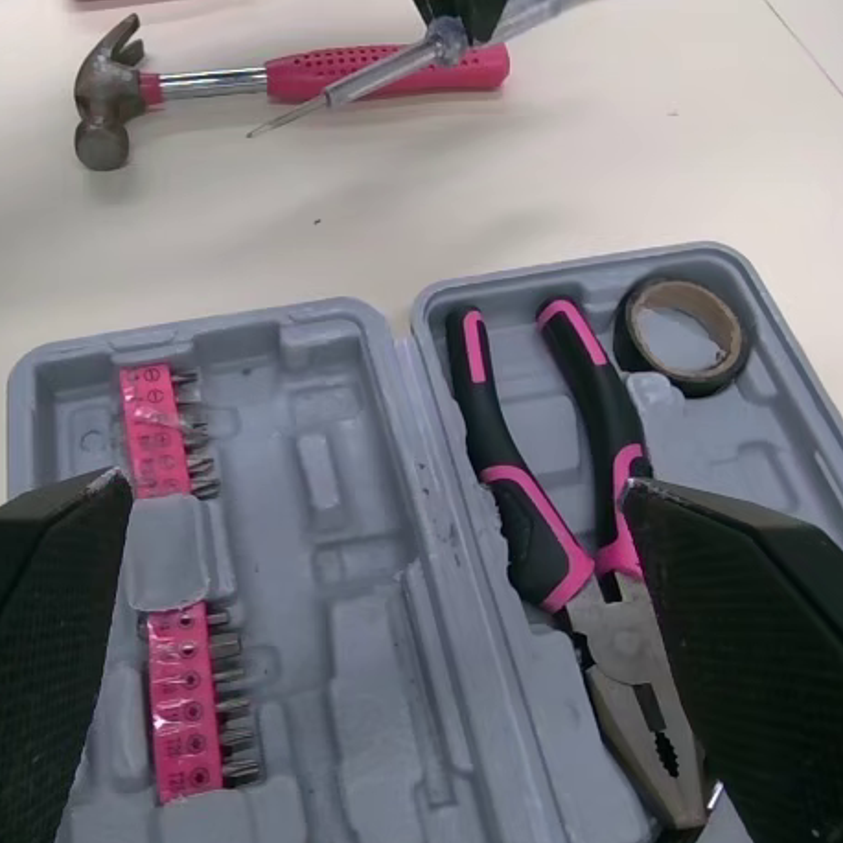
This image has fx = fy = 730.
Query: Moving the pink bit strip the least distance sideways to touch a side border, which border, right or left, would it touch?
A: left B: right
Result: B
Query: A person stands in front of the camera, facing it. Which of their hands, left or right, is farther from the pink bit strip?
A: left B: right
Result: B
Query: When the black tape roll is dragged toward the photo's centre, which side of it leads, left or right?
A: right B: left
Result: B
